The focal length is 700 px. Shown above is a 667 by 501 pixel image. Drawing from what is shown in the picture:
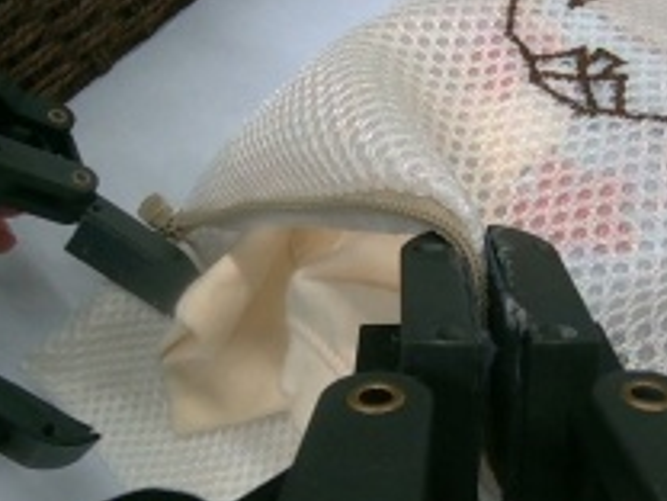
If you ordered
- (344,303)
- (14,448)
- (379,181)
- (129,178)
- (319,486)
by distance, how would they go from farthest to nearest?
(129,178) > (14,448) > (344,303) > (379,181) > (319,486)

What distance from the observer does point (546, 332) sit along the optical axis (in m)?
0.079

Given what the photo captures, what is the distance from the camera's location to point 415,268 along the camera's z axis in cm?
9.9

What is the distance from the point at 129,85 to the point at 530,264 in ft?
0.897

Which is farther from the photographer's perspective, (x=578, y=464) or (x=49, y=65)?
(x=49, y=65)

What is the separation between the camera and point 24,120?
0.764 ft

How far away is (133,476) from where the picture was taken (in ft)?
0.717

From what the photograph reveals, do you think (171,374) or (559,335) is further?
(171,374)

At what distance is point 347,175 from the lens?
14.4 cm

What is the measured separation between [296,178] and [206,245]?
0.240 ft

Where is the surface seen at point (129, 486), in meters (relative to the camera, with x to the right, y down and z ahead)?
(-0.060, 0.071, 0.218)

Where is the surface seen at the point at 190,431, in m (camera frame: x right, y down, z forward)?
(-0.042, 0.054, 0.214)

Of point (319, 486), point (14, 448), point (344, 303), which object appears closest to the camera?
point (319, 486)

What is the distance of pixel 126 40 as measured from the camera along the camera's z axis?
0.337 metres

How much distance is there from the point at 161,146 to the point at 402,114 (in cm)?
16.5

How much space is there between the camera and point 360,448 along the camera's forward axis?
0.066 metres

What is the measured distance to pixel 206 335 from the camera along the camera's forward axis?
198mm

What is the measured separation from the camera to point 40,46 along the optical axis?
315mm

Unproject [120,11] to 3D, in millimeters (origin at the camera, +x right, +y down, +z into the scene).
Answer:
(-93, -106, 329)

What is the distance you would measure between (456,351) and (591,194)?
0.091 meters

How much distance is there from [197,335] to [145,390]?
41 millimetres

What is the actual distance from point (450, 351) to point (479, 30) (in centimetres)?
12.5

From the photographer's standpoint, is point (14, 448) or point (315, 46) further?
point (315, 46)
